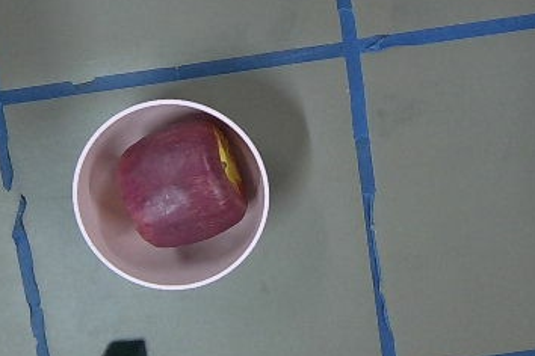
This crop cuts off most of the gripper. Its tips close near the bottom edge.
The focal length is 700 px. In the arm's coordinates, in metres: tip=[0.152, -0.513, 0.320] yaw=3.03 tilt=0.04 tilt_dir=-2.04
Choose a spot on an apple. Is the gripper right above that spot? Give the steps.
Apple: at (179, 180)
Where the gripper would land: (321, 153)
Error right in the image ≈ -0.085 m
Error up in the image ≈ -0.004 m
Image right, in the arm's axes = (cos(yaw), sin(yaw)) = (cos(3.03), sin(3.03)) = (-0.994, 0.111)
Image up, in the arm's axes = (-sin(yaw), cos(yaw)) = (-0.111, -0.994)
Move = error right · image right + error up · image up = -0.085 · (-0.994, 0.111) + (-0.004) · (-0.111, -0.994) = (0.085, -0.005) m
Goal = tip + move = (0.152, -0.513) + (0.085, -0.005) = (0.237, -0.518) m
Length of the move = √(0.085² + (-0.005)²) = 0.085 m
Lined up (within 0.02 m)? 0.085 ≥ 0.02, so no
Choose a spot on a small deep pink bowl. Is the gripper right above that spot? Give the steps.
Small deep pink bowl: at (197, 264)
Where the gripper would land: (321, 153)
Error right in the image ≈ -0.081 m
Error up in the image ≈ -0.063 m
Image right, in the arm's axes = (cos(yaw), sin(yaw)) = (cos(3.03), sin(3.03)) = (-0.994, 0.111)
Image up, in the arm's axes = (-sin(yaw), cos(yaw)) = (-0.111, -0.994)
Move = error right · image right + error up · image up = -0.081 · (-0.994, 0.111) + (-0.063) · (-0.111, -0.994) = (0.088, 0.054) m
Goal = tip + move = (0.152, -0.513) + (0.088, 0.054) = (0.240, -0.459) m
Length of the move = √(0.088² + 0.054²) = 0.103 m
Lined up (within 0.02 m)? 0.103 ≥ 0.02, so no
